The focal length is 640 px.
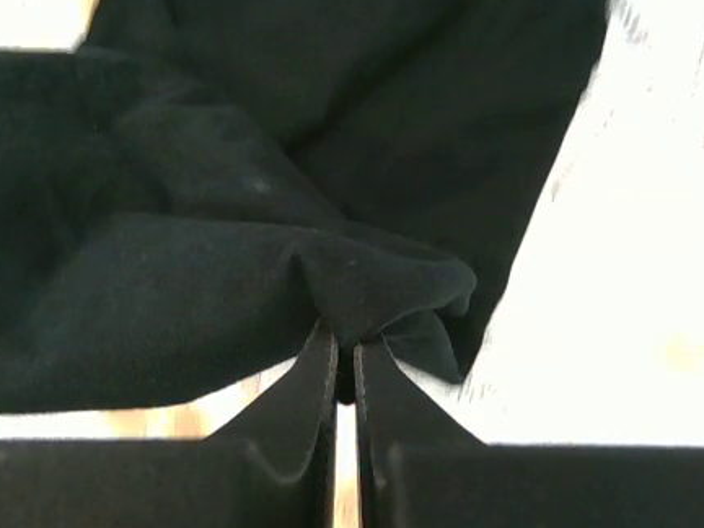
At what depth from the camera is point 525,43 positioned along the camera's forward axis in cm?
28.9

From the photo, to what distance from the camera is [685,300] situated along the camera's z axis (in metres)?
0.270

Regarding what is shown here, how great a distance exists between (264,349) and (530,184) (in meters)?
0.162

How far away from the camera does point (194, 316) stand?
0.601ft

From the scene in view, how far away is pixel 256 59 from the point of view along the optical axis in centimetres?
32.9

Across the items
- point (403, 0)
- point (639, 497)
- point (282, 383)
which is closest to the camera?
point (639, 497)

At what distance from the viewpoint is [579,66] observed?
0.932 ft

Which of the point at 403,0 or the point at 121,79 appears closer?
the point at 121,79

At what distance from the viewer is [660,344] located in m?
0.273

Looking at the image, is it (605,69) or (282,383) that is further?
(605,69)

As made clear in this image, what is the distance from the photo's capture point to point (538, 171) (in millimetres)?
288

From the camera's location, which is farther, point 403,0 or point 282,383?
point 403,0

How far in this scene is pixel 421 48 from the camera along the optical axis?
0.304 m

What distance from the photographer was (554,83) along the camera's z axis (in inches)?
11.26

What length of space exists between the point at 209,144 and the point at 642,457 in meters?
0.252

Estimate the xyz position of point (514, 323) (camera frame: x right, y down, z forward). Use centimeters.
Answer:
(7.4, 2.7, 29.3)

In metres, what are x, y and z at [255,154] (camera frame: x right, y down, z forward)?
(-0.042, -0.048, 0.276)

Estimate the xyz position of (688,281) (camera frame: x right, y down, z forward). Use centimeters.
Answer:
(14.3, 0.7, 27.0)

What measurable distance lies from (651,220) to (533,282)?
5.6 cm

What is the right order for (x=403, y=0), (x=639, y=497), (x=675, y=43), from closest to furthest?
(x=639, y=497), (x=675, y=43), (x=403, y=0)

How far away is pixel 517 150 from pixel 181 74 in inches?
6.59

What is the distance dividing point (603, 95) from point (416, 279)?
0.176 metres

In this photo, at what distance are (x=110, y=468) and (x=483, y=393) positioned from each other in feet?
0.910
